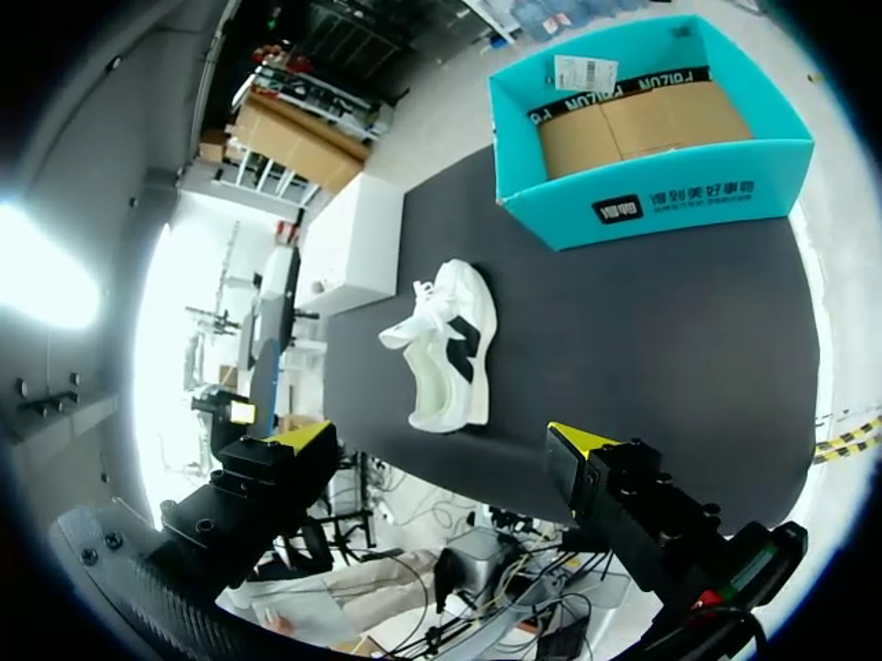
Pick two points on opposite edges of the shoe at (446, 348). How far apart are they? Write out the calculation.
Actual size ≈ 24.5 cm
Edge pixels: (424, 282), (471, 423)
Size in the image = sqrt((471 - 424)^2 + (423 - 282)^2) = 149 px
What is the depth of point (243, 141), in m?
2.462
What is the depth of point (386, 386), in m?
0.668
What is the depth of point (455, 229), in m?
0.584
